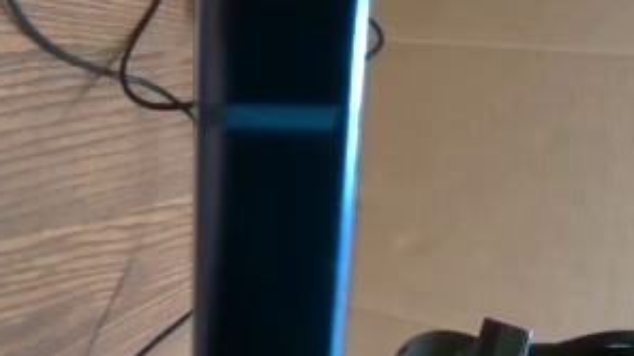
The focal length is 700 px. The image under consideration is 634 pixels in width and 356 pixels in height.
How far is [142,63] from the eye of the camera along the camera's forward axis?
50.5cm

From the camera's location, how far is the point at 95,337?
495 mm

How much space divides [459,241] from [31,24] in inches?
27.49

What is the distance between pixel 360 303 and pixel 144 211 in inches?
21.77

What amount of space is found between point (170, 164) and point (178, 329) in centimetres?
14.9

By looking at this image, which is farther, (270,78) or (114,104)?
(114,104)

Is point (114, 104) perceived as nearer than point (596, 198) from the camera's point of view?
Yes

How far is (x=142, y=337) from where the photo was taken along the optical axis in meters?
0.551

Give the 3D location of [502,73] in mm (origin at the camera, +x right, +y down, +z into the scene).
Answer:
(234, -134, 929)

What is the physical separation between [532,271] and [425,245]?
0.139 metres

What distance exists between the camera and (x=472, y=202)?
95.9 cm

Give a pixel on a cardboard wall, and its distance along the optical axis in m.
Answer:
[570, 56], 0.899 m

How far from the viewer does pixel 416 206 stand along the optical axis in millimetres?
985

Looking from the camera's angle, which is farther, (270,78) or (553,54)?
(553,54)

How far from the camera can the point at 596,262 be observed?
35.92 inches

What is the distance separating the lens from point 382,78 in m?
0.984

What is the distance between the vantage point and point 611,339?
0.242 metres

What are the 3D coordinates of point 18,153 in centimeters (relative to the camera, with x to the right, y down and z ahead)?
(-18.0, -1.5, 40.1)

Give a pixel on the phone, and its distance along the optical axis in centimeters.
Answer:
(279, 144), 5.1 centimeters
